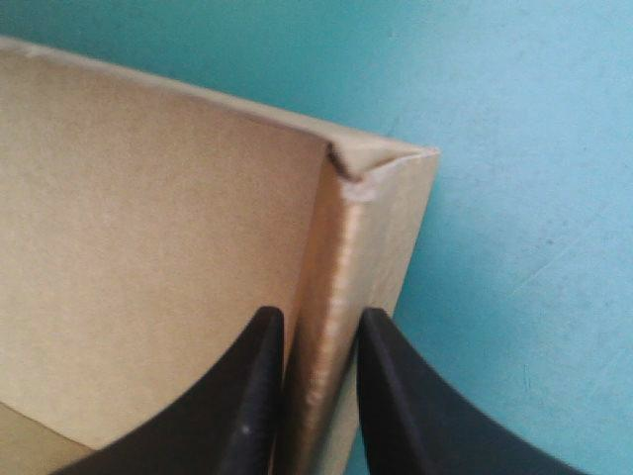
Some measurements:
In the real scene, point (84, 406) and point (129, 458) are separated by 19.3 centimeters, point to point.
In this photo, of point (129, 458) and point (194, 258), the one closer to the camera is point (129, 458).
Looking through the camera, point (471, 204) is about 20.1 centimeters away.
